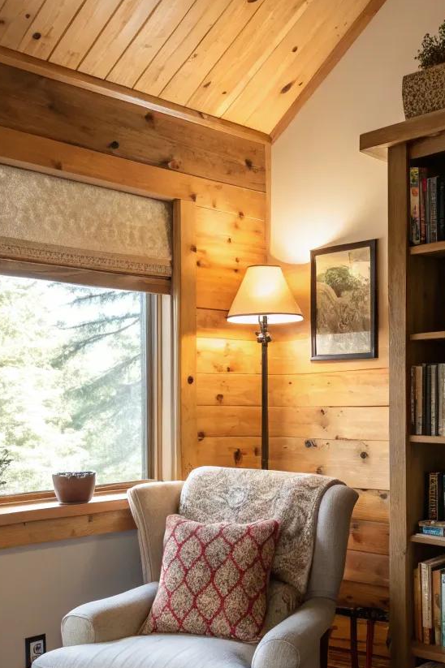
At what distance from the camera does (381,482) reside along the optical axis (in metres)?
3.19

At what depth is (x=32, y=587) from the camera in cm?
295

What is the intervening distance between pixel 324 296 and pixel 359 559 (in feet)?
3.55

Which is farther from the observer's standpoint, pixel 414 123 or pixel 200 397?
pixel 200 397

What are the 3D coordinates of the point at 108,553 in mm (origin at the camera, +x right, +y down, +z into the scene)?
(-442, 850, 3177)

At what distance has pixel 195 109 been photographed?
3562 mm

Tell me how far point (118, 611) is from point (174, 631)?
19 centimetres

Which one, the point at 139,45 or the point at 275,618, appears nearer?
the point at 275,618

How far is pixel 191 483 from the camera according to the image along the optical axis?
3037mm

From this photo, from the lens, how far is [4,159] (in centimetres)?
297

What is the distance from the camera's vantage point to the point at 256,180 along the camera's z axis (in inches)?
150

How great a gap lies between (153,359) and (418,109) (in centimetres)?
148

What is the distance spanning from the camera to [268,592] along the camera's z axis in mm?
2671

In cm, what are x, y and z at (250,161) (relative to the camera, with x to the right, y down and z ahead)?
(13, -76, 379)

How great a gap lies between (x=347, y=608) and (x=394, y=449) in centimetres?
74

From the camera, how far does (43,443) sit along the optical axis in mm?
3151

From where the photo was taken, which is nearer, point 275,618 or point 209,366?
point 275,618

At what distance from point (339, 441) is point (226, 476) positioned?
59cm

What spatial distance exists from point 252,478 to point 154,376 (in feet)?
2.50

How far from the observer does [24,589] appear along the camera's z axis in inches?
115

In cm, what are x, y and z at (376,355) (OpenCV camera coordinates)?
(61, 8, 326)
